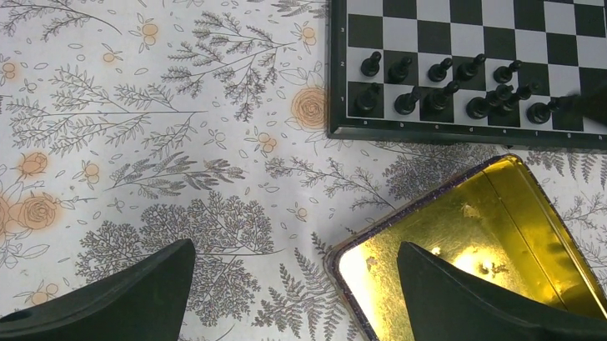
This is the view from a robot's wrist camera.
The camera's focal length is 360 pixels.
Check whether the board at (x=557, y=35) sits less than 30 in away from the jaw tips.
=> Yep
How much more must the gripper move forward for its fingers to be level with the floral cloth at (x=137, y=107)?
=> About 6.8 in
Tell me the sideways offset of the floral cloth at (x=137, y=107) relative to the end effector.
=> Left 5.4 in
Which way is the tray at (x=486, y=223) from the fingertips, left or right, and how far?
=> Right 6.5 in
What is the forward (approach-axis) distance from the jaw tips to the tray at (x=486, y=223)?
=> About 4.3 in
